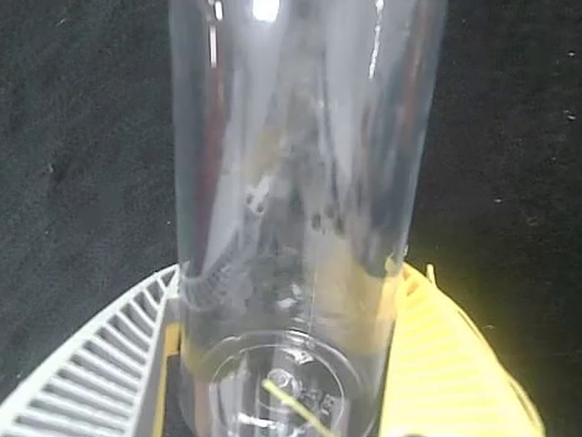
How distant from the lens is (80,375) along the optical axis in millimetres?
93

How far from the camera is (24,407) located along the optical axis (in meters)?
0.09

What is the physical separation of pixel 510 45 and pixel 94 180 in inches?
5.46

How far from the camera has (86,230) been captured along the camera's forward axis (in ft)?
0.62

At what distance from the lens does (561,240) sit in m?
0.17

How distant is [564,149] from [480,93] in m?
0.03

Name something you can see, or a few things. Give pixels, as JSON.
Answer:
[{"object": "clear bottle", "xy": [304, 132]}]

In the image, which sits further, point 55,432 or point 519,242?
point 519,242

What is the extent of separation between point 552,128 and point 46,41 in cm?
16.5

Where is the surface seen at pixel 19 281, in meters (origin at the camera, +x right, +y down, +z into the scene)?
(-0.095, 0.022, 0.193)

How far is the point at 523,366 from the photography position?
6.88 inches

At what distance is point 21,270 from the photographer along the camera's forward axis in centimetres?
19.2

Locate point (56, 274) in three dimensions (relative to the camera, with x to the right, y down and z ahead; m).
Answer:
(-0.081, 0.019, 0.191)

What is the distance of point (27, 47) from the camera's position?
0.19 meters

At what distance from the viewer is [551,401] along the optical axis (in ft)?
0.57

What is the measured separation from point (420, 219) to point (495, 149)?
0.100 feet

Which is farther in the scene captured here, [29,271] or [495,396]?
[29,271]

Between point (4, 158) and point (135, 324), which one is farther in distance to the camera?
point (4, 158)
